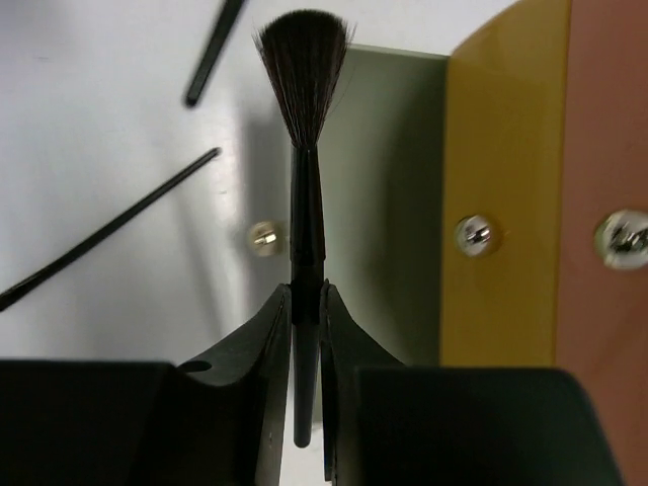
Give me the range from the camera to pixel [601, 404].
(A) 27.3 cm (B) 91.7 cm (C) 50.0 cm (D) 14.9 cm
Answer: D
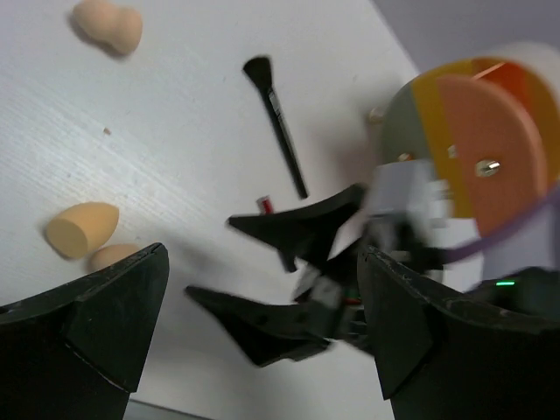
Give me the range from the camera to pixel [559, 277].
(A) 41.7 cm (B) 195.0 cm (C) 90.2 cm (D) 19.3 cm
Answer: D
